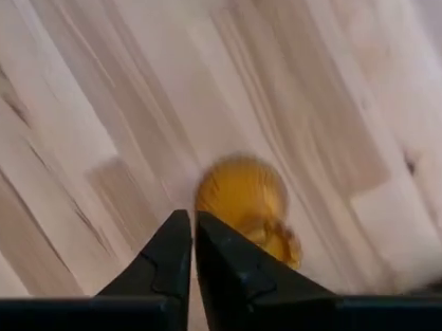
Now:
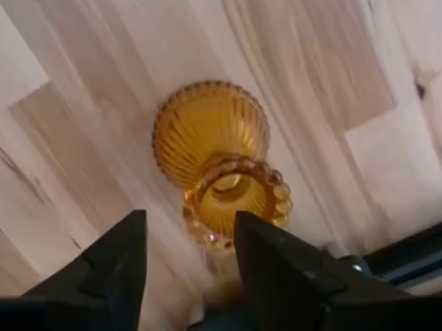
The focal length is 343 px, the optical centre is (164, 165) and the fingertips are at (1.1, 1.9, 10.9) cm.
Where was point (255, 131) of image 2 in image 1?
[276, 195]
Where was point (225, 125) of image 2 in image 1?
[253, 192]
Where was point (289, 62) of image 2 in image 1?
[301, 144]
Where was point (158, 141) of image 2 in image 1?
[200, 202]
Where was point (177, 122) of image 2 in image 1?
[216, 189]
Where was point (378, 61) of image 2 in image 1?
[373, 143]
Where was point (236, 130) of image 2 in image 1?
[262, 196]
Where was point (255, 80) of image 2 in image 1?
[275, 155]
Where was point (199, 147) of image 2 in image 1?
[233, 209]
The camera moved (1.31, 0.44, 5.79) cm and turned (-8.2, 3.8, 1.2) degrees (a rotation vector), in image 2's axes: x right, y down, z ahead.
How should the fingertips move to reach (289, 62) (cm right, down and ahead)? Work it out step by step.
In image 1: (301, 144)
Lens distortion: small
Corrected for the turn = (301, 144) rotated by (8.2, -3.8, -1.2) degrees = (277, 92)
Disparity in y = 92 - 62 = 30 px
Pixels from centre = 92 - 165 = -73 px
Depth = (focal length * move down - pixels from centre * move ahead) / disparity = (343 * 0.44 - (-73) * 5.79) / 30 = (150.92 - (-422.67)) / 30 = 573.59 / 30 = 19.1 cm
Right of the camera = (x - centre x) * depth / focal length = (289 - 164) * 19.1 / 343 = 7.0 cm
Down from the camera = (y - centre y) * depth / focal length = (62 - 165) * 19.1 / 343 = -5.7 cm
Offset = (right, down, depth) - fingertips = (7.0, -5.7, 19.1) - (1.1, 1.9, 10.9) = (5.9, -7.6, 8.2) cm
Between the fingers? no
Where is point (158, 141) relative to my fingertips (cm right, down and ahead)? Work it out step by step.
In image 1: (200, 202)
Lens distortion: small
Corrected for the turn = (200, 202) rotated by (8.2, -3.8, -1.2) degrees = (177, 152)
Disparity in x = 177 - 158 = 19 px
Pixels from centre = 177 - 164 = 13 px
Depth = (focal length * move right - pixels from centre * move ahead) / disparity = (343 * 1.31 - 13 * 5.79) / 19 = (449.33 - 75.27) / 19 = 374.06 / 19 = 19.7 cm
Right of the camera = (x - centre x) * depth / focal length = (158 - 164) * 19.7 / 343 = -0.3 cm
Down from the camera = (y - centre y) * depth / focal length = (141 - 165) * 19.7 / 343 = -1.4 cm
Offset = (right, down, depth) - fingertips = (-0.3, -1.4, 19.7) - (1.1, 1.9, 10.9) = (-1.4, -3.3, 8.8) cm
Between the fingers? no
